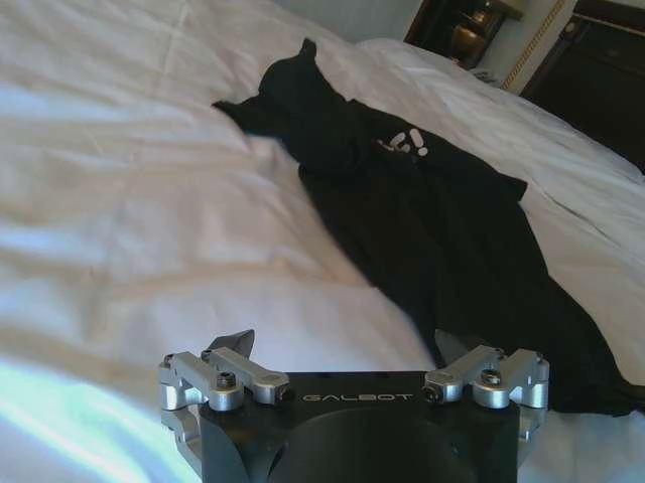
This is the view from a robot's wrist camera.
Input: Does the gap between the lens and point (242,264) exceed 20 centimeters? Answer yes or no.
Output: yes
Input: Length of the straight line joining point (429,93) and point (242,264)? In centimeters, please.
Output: 114.2 centimeters
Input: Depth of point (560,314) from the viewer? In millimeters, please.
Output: 370 millimeters
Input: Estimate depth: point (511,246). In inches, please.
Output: 18.8 inches
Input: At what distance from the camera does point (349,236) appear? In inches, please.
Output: 14.4 inches
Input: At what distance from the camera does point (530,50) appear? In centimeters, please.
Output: 228.5 centimeters
